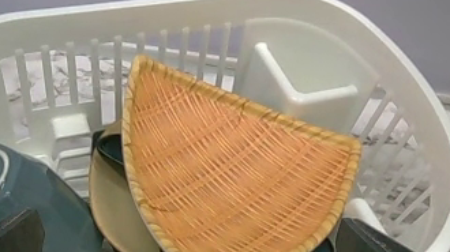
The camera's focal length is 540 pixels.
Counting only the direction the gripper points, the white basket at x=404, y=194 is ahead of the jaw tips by 8 in.
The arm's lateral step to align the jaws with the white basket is 7 in right.
